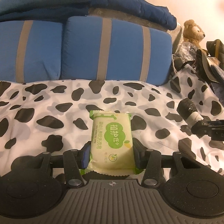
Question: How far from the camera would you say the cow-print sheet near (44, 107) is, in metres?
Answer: 0.384 metres

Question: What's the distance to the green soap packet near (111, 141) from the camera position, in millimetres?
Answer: 138 millimetres

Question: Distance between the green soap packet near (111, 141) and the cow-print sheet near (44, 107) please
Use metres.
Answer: 0.336 metres

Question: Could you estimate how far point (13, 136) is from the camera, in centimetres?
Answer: 26.5 centimetres

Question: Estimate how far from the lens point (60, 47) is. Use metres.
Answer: 0.503 metres

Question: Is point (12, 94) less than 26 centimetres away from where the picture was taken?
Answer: No

